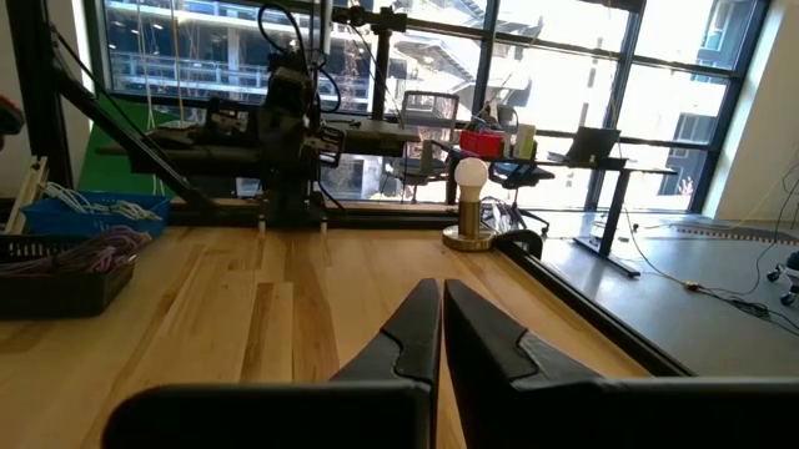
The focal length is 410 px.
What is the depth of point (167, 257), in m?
0.565
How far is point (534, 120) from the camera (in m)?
3.875
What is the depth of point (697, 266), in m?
3.332
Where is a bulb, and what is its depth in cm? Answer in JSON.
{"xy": [470, 170], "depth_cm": 70.9}
